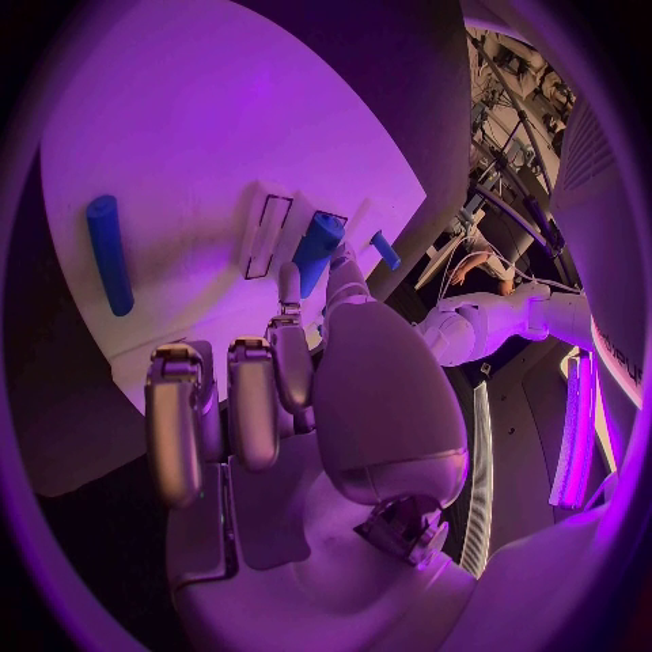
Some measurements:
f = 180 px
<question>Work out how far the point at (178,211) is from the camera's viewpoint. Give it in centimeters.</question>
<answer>6.9 centimeters.</answer>
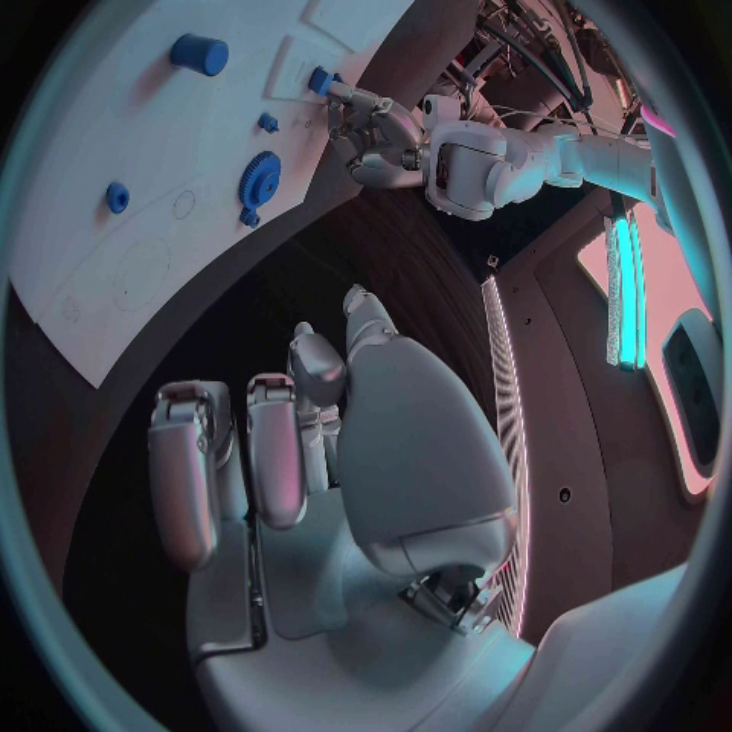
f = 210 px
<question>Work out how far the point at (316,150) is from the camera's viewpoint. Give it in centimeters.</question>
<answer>25.2 centimeters.</answer>
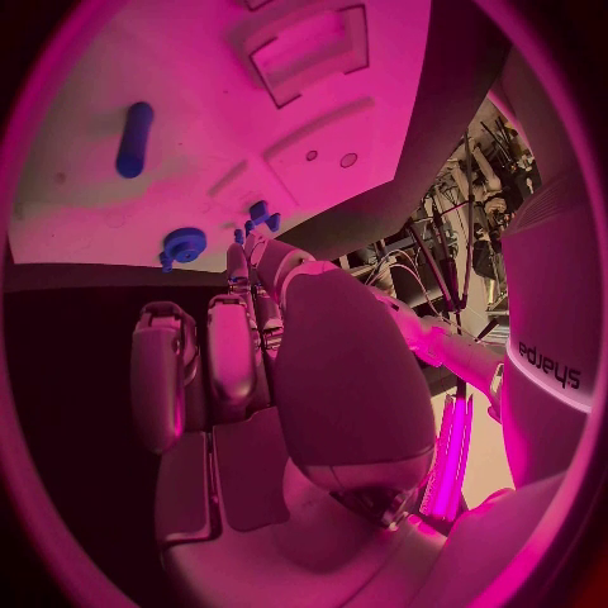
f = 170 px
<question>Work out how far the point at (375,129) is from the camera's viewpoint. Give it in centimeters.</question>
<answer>13.6 centimeters.</answer>
